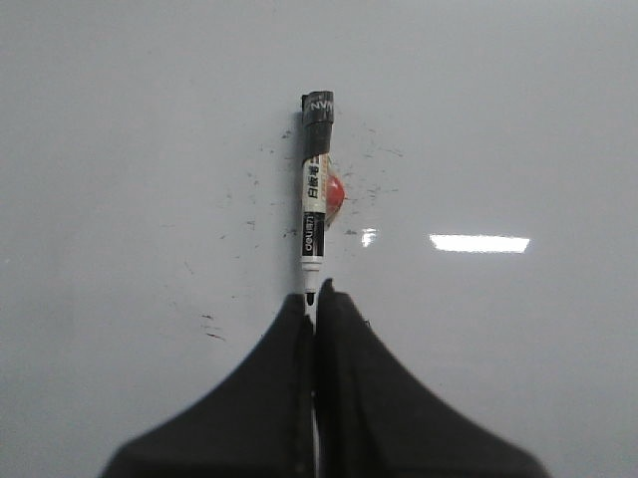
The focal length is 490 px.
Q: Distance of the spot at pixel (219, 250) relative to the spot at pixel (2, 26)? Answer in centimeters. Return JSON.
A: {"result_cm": 23.4}
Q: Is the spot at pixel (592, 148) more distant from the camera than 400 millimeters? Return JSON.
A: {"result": false}
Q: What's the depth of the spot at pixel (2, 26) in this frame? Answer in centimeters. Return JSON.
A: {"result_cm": 36.1}
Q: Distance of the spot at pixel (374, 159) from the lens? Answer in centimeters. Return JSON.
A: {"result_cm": 34.2}
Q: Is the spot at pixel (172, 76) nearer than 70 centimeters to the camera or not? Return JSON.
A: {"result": true}
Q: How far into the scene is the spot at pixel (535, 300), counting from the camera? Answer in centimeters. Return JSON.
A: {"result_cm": 32.8}
